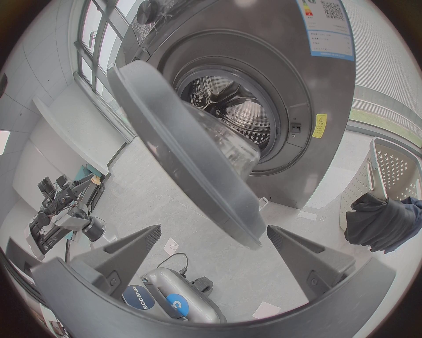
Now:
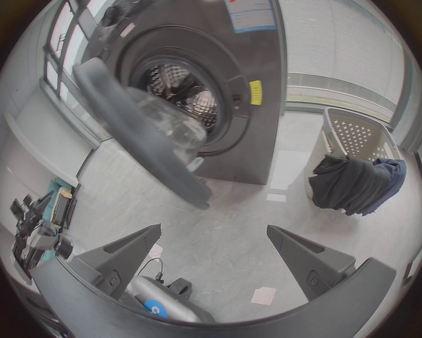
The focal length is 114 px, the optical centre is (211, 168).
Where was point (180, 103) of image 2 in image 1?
[219, 111]
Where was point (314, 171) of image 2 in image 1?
[353, 206]
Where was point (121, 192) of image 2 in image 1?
[151, 190]
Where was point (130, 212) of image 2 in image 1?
[157, 211]
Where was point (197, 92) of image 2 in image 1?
[240, 102]
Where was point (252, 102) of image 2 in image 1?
[313, 135]
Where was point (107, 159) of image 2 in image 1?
[139, 155]
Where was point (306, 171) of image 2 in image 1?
[342, 199]
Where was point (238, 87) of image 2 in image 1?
[301, 115]
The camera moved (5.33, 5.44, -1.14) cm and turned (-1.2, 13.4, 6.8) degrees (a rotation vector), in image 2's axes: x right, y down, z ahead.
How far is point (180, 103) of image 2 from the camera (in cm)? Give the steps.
In image 1: (219, 111)
Lens distortion: too large to triangulate
Estimated depth ≈ 61.3 cm
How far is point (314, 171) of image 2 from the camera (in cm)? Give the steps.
In image 1: (353, 206)
Lens distortion: too large to triangulate
Estimated depth ≈ 30.7 cm
